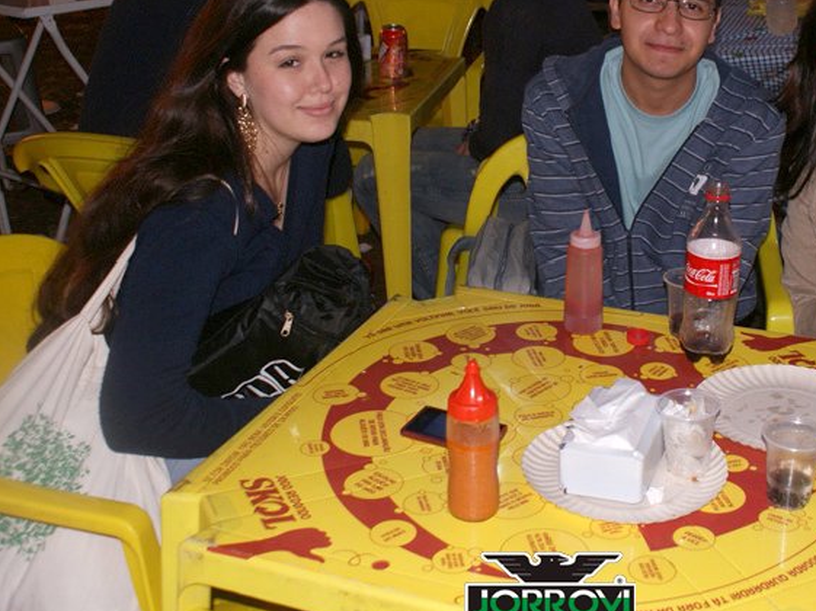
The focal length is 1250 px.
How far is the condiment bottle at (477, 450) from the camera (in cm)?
124.7
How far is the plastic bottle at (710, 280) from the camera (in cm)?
157.3
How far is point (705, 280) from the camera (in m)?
1.538
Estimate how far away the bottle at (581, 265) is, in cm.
167.2
